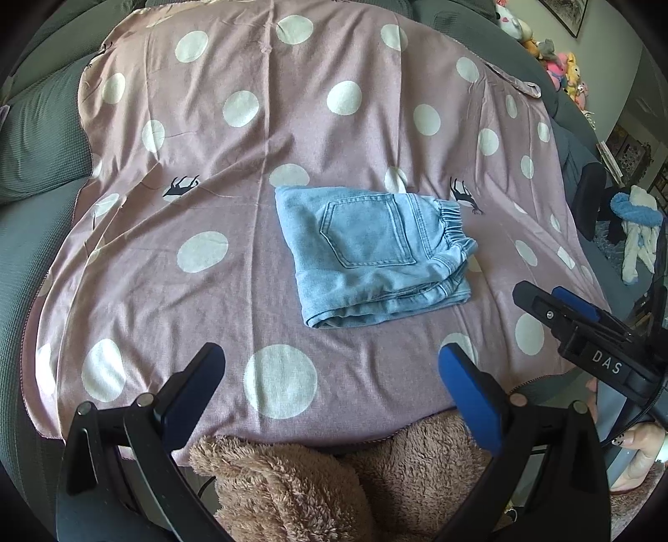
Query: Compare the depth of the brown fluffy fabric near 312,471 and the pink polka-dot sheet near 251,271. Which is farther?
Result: pink polka-dot sheet
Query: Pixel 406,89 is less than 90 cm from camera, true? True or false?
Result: True
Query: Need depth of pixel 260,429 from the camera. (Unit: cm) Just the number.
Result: 18.8
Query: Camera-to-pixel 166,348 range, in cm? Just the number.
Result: 21.0
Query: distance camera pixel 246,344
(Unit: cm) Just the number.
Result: 23.2
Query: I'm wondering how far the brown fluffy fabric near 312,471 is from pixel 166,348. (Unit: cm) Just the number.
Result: 18.0
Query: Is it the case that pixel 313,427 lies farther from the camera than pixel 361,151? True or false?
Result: False
